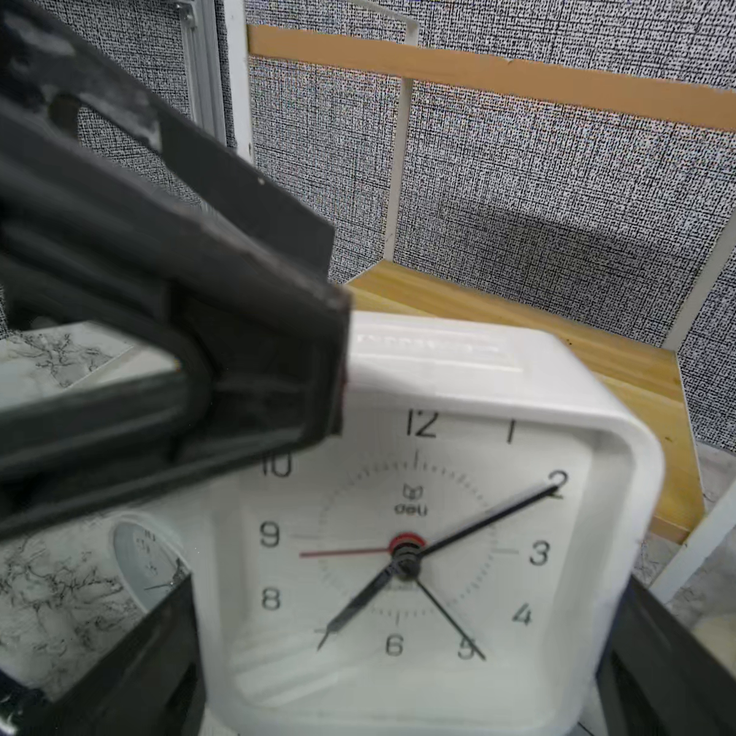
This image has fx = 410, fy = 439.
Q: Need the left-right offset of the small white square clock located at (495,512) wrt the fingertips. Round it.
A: 2 cm right
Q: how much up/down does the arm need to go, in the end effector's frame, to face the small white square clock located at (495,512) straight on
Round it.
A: 3 cm up
